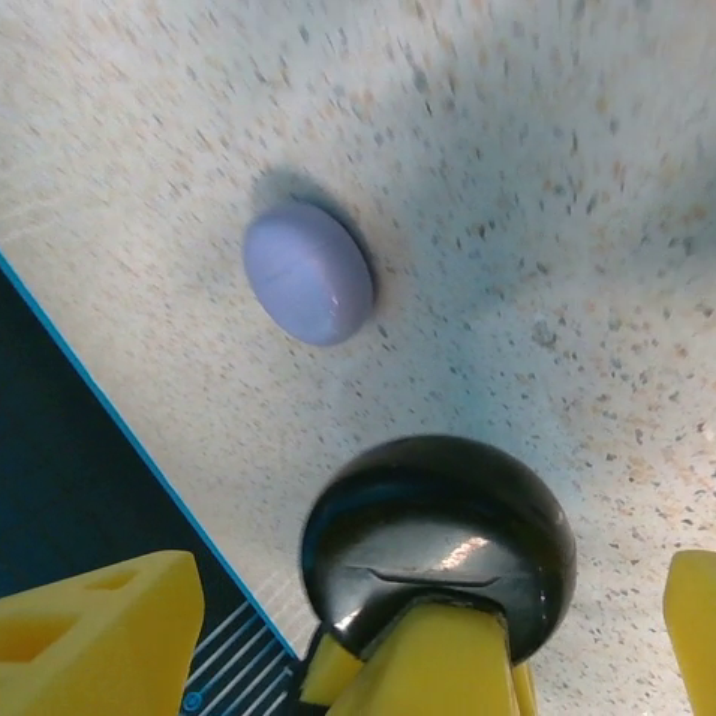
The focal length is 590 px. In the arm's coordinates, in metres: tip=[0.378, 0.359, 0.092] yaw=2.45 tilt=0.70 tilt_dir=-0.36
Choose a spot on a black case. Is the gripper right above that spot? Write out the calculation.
Black case: at (436, 544)
Spot straight below the gripper: (434, 576)
Gap right in the picture ≈ -0.001 m
Gap up in the picture ≈ 0.006 m
Picture right, in the arm's axes = (cos(yaw), sin(yaw)) = (cos(2.45), sin(2.45)) = (-0.770, 0.638)
Picture up, in the arm's axes = (-sin(yaw), cos(yaw)) = (-0.638, -0.770)
Move = gap right × picture right + gap up × picture up = -0.001 × (-0.770, 0.638) + 0.006 × (-0.638, -0.770) = (-0.003, -0.005) m
New position = tip + move = (0.378, 0.359) + (-0.003, -0.005) = (0.375, 0.354) m
Distance to move = √((-0.003)² + (-0.005)²) = 0.006 m
Lined up (within 0.02 m)? 0.006 < 0.02, so yes
